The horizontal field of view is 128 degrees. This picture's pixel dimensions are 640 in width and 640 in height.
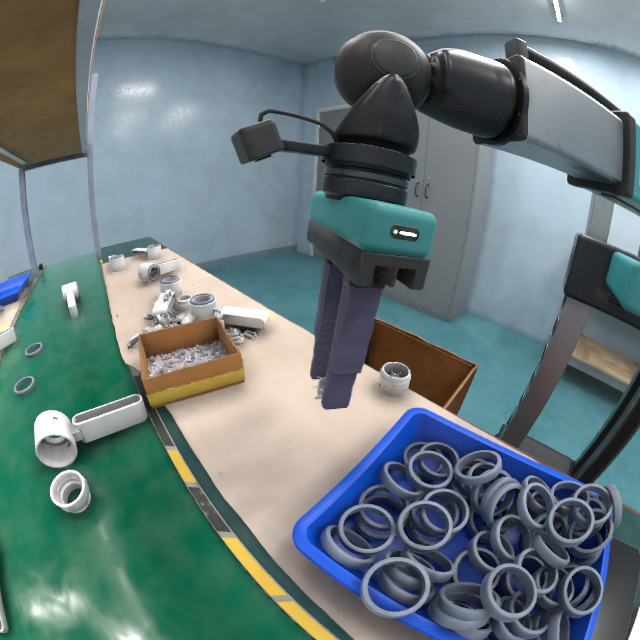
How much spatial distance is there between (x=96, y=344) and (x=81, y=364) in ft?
0.233

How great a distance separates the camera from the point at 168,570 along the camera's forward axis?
0.162 meters

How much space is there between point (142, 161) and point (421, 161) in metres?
2.649

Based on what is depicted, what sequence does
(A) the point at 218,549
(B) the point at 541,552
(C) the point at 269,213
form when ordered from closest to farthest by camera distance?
1. (B) the point at 541,552
2. (A) the point at 218,549
3. (C) the point at 269,213

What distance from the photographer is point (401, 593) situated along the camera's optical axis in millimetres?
131

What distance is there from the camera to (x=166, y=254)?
3.414 ft

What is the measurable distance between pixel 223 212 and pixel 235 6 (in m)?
2.341

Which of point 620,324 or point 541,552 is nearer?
point 541,552

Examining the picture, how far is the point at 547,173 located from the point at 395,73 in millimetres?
2543

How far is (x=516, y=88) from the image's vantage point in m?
0.127

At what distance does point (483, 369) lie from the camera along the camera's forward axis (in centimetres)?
170.9

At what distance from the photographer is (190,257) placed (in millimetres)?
3047

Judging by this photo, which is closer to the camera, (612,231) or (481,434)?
(481,434)

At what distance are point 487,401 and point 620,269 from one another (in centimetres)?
127.9

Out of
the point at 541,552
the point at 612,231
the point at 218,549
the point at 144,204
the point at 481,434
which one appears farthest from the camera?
the point at 144,204

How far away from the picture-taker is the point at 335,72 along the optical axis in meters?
0.149

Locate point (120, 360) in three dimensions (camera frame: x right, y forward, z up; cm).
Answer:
(-36.0, 42.9, -7.3)

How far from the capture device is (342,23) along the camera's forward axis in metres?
1.713

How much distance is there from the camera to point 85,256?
3.620 ft

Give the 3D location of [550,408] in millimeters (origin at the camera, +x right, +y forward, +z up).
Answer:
(1438, 1327, -552)

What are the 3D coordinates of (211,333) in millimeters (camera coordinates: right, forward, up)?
(-190, 477, -24)

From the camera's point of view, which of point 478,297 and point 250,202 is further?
point 250,202

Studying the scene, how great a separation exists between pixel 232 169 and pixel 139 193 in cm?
113.3
